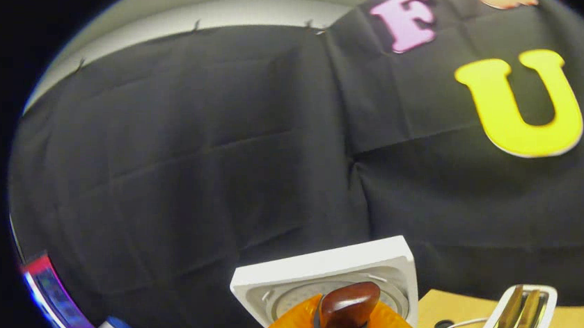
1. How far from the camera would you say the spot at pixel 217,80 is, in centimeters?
86.9 cm.
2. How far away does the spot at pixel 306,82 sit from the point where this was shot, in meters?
0.884 m.
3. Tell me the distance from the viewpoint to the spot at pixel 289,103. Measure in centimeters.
96.6 cm.
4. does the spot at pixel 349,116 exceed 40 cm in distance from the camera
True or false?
True.
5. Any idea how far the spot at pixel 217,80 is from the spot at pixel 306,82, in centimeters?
37.9 cm.
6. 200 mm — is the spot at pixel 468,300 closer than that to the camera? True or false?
False.
